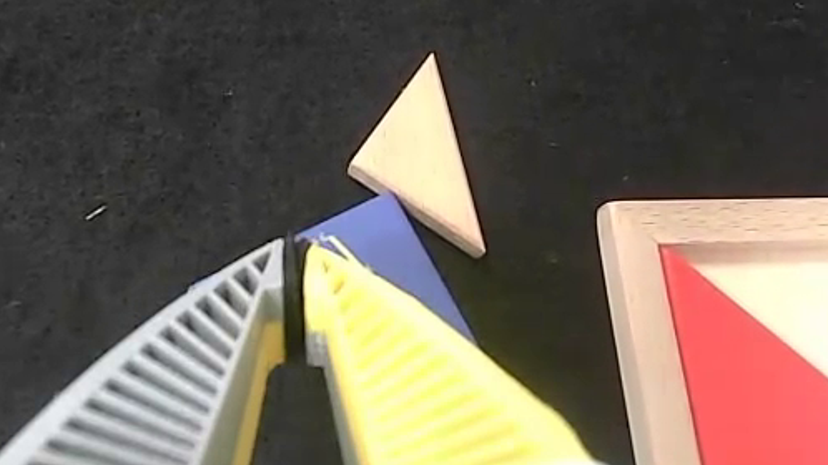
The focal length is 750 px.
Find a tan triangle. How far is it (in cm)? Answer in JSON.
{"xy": [411, 155], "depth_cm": 16.9}
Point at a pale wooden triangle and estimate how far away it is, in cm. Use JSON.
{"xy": [817, 298], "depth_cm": 16.9}
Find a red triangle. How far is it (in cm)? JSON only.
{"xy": [792, 447], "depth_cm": 15.1}
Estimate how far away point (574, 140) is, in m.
0.181
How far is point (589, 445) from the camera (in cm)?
15.4
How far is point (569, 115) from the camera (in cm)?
18.3
